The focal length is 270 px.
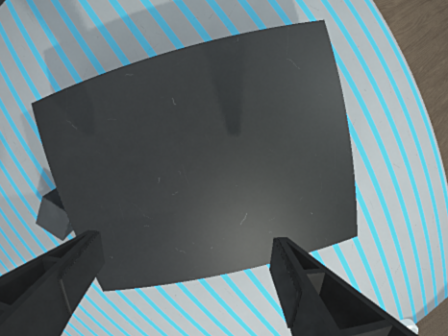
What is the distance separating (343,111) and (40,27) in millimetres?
281

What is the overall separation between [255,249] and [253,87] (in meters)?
0.111

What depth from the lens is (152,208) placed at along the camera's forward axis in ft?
0.575

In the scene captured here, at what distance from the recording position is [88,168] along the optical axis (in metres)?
0.166

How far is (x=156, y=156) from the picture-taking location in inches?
6.57

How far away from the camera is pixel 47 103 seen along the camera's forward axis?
0.504 ft

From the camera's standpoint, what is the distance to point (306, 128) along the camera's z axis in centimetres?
16.7

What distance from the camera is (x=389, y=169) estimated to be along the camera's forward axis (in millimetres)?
249

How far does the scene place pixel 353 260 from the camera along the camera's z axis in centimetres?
27.4

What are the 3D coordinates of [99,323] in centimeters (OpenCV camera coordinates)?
(-15.7, 20.6, 28.3)

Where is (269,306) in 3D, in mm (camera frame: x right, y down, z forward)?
(55, 161, 283)

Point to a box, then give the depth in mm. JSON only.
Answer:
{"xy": [206, 156], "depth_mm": 168}

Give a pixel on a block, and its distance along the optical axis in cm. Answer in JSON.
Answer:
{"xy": [54, 216], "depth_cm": 20.9}

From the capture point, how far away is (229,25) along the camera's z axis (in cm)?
20.9
